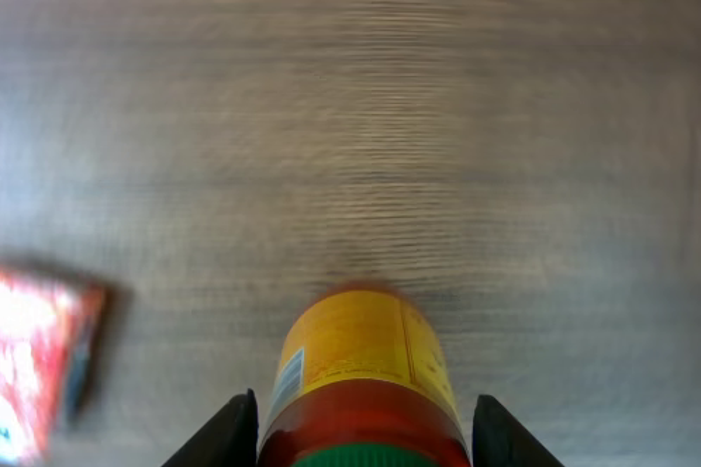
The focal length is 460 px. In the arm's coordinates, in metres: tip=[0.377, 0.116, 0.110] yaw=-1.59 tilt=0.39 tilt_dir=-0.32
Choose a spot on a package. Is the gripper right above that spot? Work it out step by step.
Package: pixel (10, 317)
Spot straight below the gripper: (366, 419)
Error right in the picture ≈ -0.130 m
Error up in the picture ≈ 0.004 m
Picture right, in the arm's axes = (cos(yaw), sin(yaw)) = (cos(-1.59), sin(-1.59)) = (-0.019, -1.000)
Picture up, in the arm's axes = (-sin(yaw), cos(yaw)) = (1.000, -0.019)
Move = error right · picture right + error up · picture up = -0.130 · (-0.019, -1.000) + 0.004 · (1.000, -0.019) = (0.006, 0.130) m
Goal = tip + move = (0.377, 0.116) + (0.006, 0.130) = (0.383, 0.246) m
Length of the move = √(0.006² + 0.130²) = 0.130 m
Lined up (within 0.02 m)? 0.130 ≥ 0.02, so no
